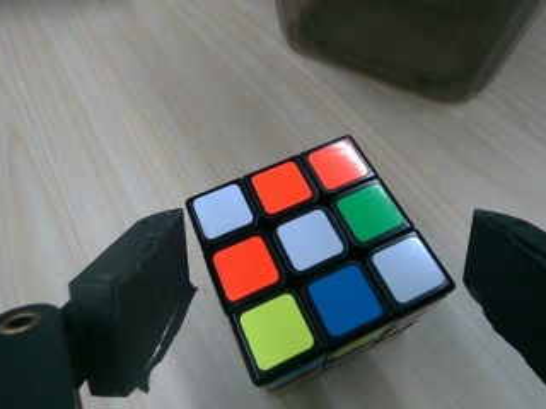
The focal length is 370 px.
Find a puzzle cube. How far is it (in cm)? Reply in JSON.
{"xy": [319, 256], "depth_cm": 9.8}
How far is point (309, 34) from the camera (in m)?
0.202
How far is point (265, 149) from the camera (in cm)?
18.9
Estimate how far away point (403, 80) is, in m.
0.196
